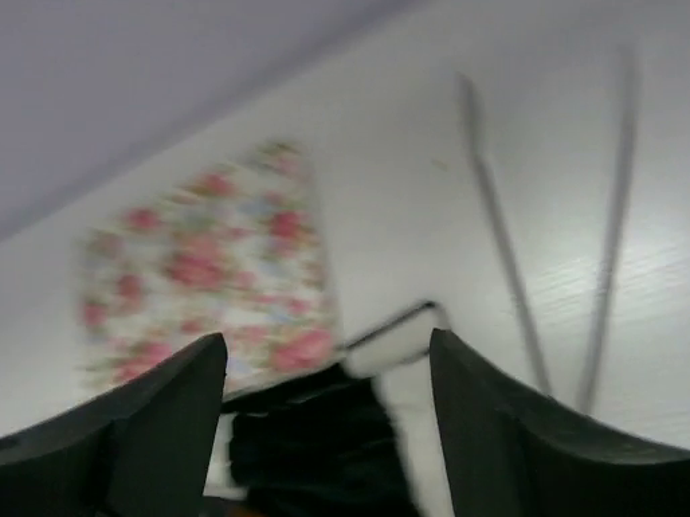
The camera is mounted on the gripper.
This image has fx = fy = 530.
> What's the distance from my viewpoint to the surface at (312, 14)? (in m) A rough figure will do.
0.47
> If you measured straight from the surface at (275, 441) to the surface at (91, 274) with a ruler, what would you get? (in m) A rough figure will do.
0.30
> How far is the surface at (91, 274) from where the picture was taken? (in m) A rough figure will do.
0.57
